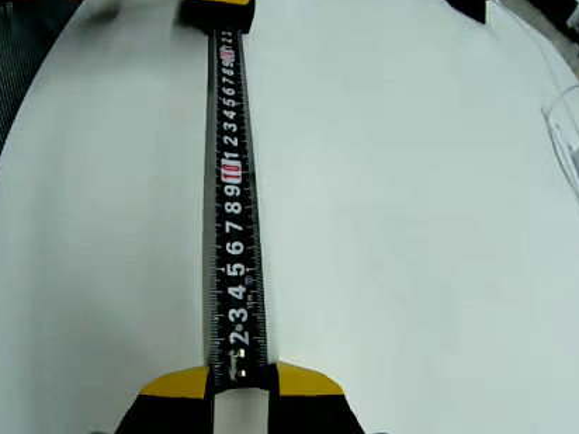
Say how far the point at 55,301 is from the point at 300,393.
A. 13 cm
B. 22 cm
C. 7 cm
A

Say how far the point at 374,52 is from the point at 76,400.
A. 31 cm
B. 19 cm
A

Say how far the point at 264,120 is from the point at 45,125.
A. 15 cm
B. 27 cm
A

Which sits further from the lens, the point at 300,393 or the point at 264,120?
A. the point at 300,393
B. the point at 264,120
B

By what amount is the point at 374,52 deeper than the point at 55,301?
A. 5 cm
B. 10 cm
B

